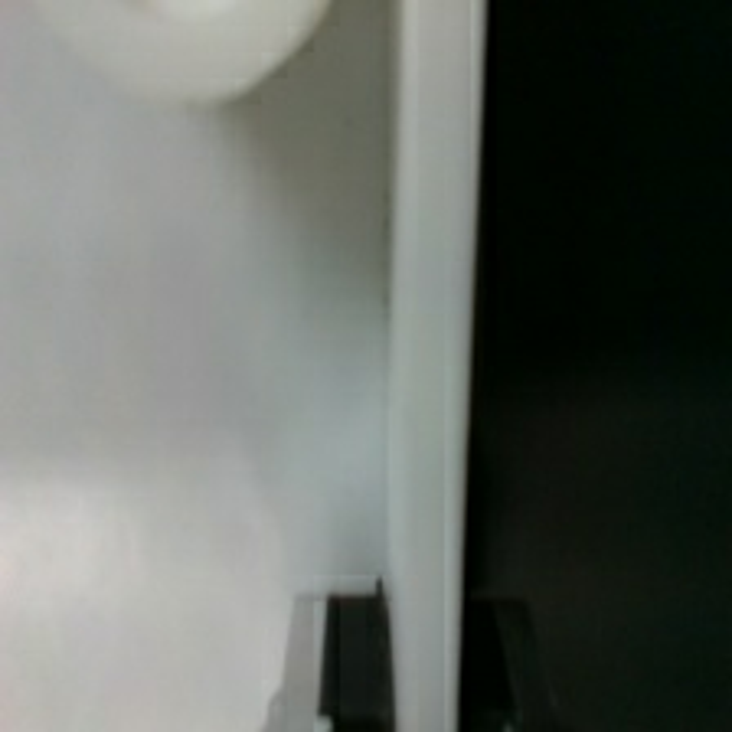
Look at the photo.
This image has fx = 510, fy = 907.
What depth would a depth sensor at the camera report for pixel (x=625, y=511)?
8.9 centimeters
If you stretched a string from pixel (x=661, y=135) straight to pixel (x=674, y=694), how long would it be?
6.0 centimeters
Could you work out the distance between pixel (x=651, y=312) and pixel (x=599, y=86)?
2.2 centimeters
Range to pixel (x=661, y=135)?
7.6 centimeters
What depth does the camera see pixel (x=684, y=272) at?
8.1 centimeters
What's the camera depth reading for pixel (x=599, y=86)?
7.5 centimeters
